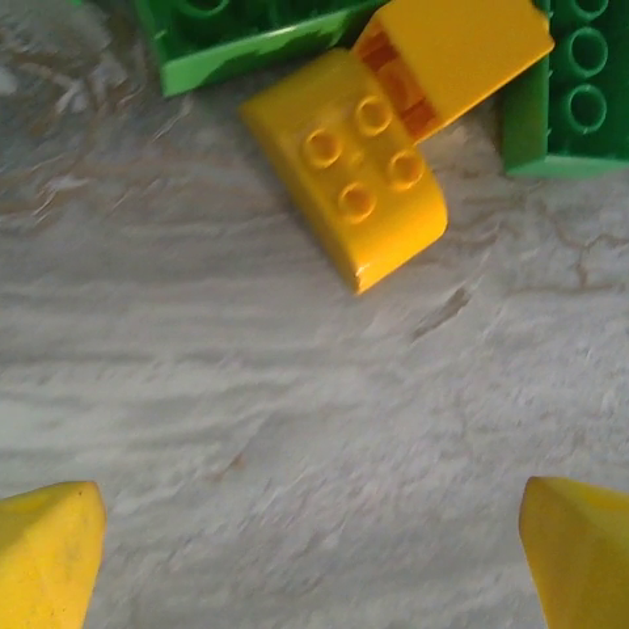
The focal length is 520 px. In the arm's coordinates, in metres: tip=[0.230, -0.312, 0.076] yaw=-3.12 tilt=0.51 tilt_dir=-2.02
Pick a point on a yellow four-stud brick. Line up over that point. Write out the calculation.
Yellow four-stud brick: pixel (349, 178)
Spot straight below the gripper: (259, 435)
Offset right in the picture ≈ 0.021 m
Offset up in the picture ≈ 0.070 m
Picture right, in the arm's axes = (cos(yaw), sin(yaw)) = (cos(-3.12), sin(-3.12)) = (-1.000, -0.022)
Picture up, in the arm's axes = (-sin(yaw), cos(yaw)) = (0.022, -1.000)
Move = offset right × picture right + offset up × picture up = 0.021 × (-1.000, -0.022) + 0.070 × (0.022, -1.000) = (-0.019, -0.070) m
New position = tip + move = (0.230, -0.312) + (-0.019, -0.070) = (0.211, -0.382) m
Length of the move = √((-0.019)² + (-0.070)²) = 0.073 m
Already lined up (within 0.02 m)? 0.073 ≥ 0.02, so no
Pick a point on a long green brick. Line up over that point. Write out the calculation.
Long green brick: pixel (571, 92)
Spot straight below the gripper: (259, 435)
Offset right in the picture ≈ 0.084 m
Offset up in the picture ≈ 0.097 m
Picture right, in the arm's axes = (cos(yaw), sin(yaw)) = (cos(-3.12), sin(-3.12)) = (-1.000, -0.022)
Picture up, in the arm's axes = (-sin(yaw), cos(yaw)) = (0.022, -1.000)
Move = offset right × picture right + offset up × picture up = 0.084 × (-1.000, -0.022) + 0.097 × (0.022, -1.000) = (-0.082, -0.099) m
New position = tip + move = (0.230, -0.312) + (-0.082, -0.099) = (0.148, -0.411) m
Length of the move = √((-0.082)² + (-0.099)²) = 0.129 m
Already lined up (within 0.02 m)? 0.129 ≥ 0.02, so no
